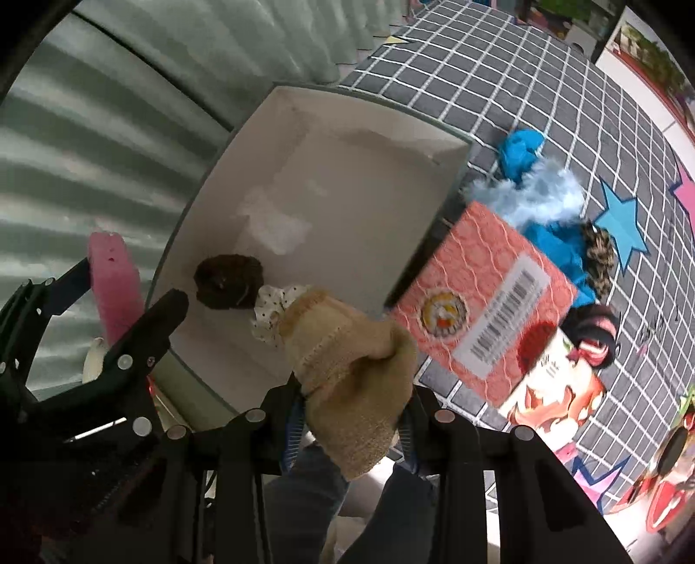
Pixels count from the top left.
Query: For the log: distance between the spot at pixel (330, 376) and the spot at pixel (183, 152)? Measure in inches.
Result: ~32.0 inches
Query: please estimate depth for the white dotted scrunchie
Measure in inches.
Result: ~9.1 inches
